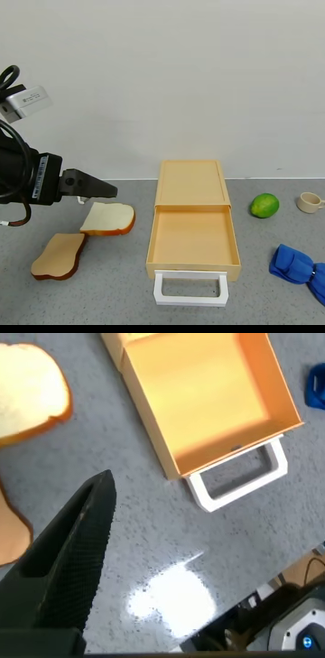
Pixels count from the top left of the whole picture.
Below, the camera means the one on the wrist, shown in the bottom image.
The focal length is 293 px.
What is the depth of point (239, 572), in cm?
41.7
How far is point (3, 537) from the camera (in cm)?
30.2
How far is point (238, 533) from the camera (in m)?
0.422
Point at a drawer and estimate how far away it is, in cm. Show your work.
Location: (207, 396)
Edge pixels: (145, 427), (279, 366)
Span in the image = √((279 - 145)² + (427 - 366)²) = 147 px
True span ≈ 20.1 cm
Depth = focal length · true span / span in the image = 293 · 20.1 / 147 = 40.1 cm
